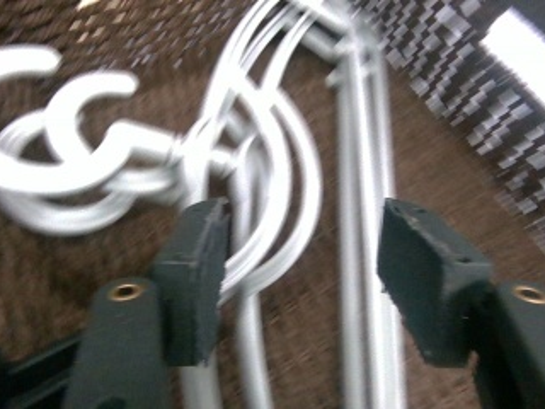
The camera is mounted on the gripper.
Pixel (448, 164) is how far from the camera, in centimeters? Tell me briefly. Pixel (448, 164) appears at a camera distance of 24.8 cm.
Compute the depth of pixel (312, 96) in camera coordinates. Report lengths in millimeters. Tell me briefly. The camera sees pixel (312, 96) at a depth of 269 mm.
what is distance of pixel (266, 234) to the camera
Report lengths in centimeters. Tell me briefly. The camera sees pixel (266, 234) at a depth of 21.0 cm.
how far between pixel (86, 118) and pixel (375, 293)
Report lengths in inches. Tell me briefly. The distance separating pixel (86, 118) and pixel (375, 293) is roughly 9.0 in.
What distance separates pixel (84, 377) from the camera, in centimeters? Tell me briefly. Pixel (84, 377) is at a depth of 5.0 cm.
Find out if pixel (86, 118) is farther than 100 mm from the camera yes
